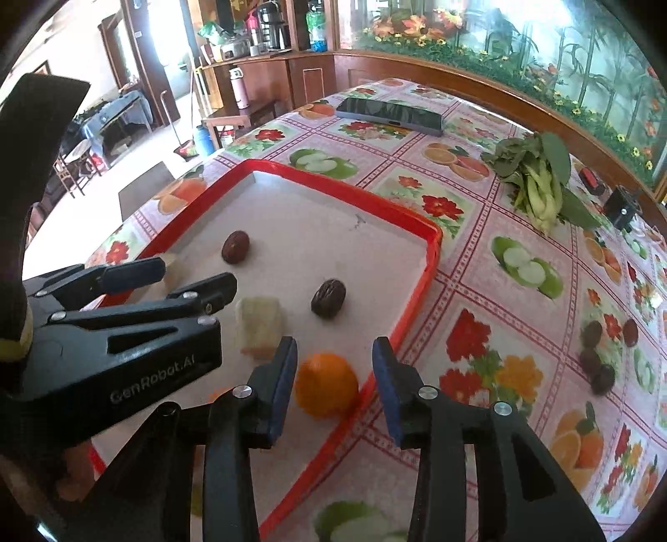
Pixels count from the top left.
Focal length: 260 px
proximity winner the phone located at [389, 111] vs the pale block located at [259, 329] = The pale block
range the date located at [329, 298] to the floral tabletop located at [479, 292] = 116 mm
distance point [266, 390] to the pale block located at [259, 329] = 62 mm
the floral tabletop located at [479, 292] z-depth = 173 mm
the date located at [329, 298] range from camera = 159 mm
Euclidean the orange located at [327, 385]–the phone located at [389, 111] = 382 mm
